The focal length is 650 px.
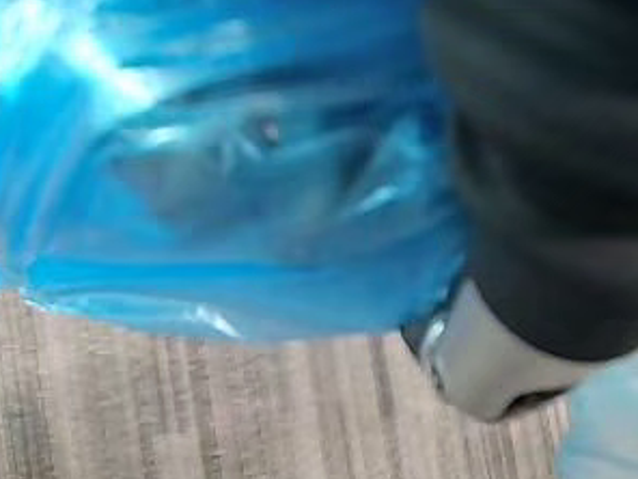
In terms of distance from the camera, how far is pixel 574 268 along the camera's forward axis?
0.065 metres

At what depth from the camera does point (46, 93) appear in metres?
0.097

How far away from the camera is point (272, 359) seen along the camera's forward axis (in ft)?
1.969

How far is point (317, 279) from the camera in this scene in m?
0.105

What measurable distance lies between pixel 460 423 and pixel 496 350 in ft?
1.945

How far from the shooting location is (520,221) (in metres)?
0.065

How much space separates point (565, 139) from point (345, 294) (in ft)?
0.184

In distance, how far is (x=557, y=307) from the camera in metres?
0.072

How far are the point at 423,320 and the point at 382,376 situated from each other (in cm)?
53.6

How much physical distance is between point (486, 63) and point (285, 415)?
56.1 cm

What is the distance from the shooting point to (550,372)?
0.085 m

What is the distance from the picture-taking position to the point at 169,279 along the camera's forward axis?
10.8 centimetres

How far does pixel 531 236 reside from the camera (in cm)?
6.5

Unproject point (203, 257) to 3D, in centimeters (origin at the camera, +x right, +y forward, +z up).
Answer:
(-1.8, 10.5, -0.3)

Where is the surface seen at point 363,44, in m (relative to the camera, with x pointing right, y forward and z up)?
(0.006, 0.088, 0.025)

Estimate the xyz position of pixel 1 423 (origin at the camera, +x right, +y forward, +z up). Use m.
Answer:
(-0.256, 0.541, -0.151)
